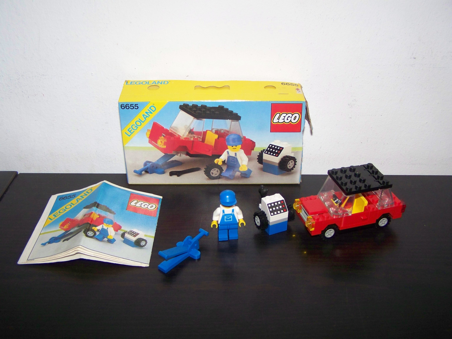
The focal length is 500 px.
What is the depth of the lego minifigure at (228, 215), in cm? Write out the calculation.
Edge pixels: (227, 189), (227, 240)
Real size ≈ 3.9 cm
Apparent size = 240 - 189 = 51 px
Distance from the camera = focal length * real size / apparent size = 500 * 3.9 / 51 = 38.2 cm
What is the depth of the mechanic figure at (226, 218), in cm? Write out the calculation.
Edge pixels: (227, 189), (227, 240)
Real size ≈ 3.9 cm
Apparent size = 240 - 189 = 51 px
Distance from the camera = focal length * real size / apparent size = 500 * 3.9 / 51 = 38.2 cm
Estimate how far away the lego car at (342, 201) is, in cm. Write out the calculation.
Edge pixels: (293, 206), (392, 185)
Real size ≈ 8.2 cm
Apparent size = sqrt((392 - 293)^2 + (206 - 185)^2) = 101 px
Distance from the camera = focal length * real size / apparent size = 500 * 8.2 / 101 = 40.6 cm
